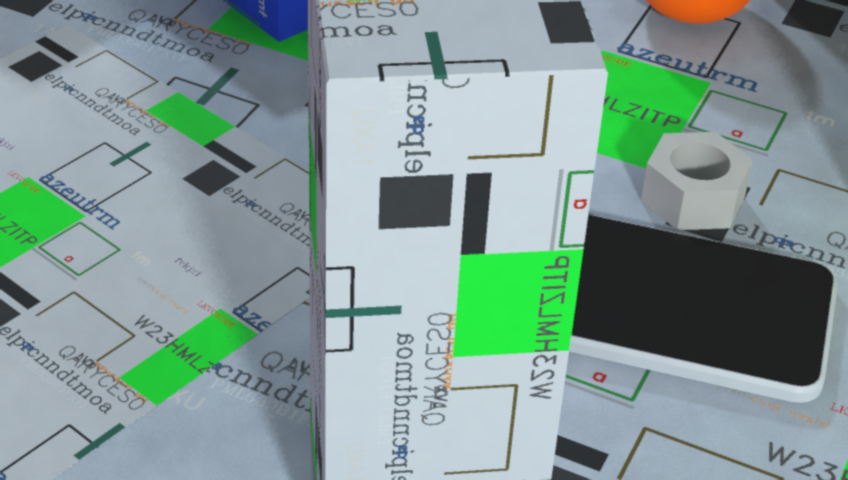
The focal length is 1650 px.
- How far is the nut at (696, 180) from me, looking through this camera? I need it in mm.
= 666
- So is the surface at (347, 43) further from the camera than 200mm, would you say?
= Yes.
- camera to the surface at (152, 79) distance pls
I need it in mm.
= 737
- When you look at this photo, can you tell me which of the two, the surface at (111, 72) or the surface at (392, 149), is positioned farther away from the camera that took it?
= surface at (111, 72)
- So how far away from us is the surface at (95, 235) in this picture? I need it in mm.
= 657
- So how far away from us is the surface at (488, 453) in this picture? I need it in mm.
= 507
